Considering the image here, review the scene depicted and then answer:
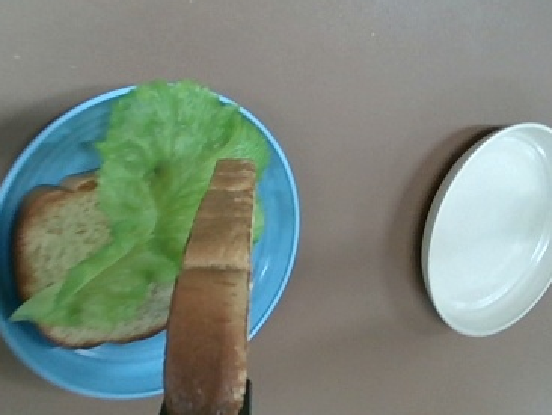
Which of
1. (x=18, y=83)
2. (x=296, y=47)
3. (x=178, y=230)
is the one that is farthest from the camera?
(x=296, y=47)

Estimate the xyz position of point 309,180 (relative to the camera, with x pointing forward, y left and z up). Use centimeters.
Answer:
(43.4, -2.5, 2.0)

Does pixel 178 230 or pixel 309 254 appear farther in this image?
pixel 309 254

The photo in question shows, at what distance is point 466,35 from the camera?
0.48m

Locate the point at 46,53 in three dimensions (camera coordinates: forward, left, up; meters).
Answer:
(0.313, 0.127, 0.085)

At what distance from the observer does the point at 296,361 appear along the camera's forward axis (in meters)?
0.47

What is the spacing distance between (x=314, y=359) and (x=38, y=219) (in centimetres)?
26.0

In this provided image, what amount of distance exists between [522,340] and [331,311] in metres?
0.28

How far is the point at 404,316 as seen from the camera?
0.53m

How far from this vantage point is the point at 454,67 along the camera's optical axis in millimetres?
486

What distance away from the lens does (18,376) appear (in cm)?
35.1

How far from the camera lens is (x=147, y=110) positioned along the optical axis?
32.4cm

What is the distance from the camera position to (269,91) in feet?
1.30

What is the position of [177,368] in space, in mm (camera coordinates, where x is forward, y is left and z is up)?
(129, 22, -35)

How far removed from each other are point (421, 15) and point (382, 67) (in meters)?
0.05

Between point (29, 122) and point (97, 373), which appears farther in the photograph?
point (97, 373)

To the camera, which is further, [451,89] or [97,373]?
[451,89]

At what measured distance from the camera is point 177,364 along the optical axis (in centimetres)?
12.9

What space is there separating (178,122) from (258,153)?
66 mm

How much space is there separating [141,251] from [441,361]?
35.7 cm

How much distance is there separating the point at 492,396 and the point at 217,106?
0.47 meters

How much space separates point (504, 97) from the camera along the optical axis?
0.53m

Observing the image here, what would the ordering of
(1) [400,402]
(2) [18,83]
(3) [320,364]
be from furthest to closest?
(1) [400,402], (3) [320,364], (2) [18,83]
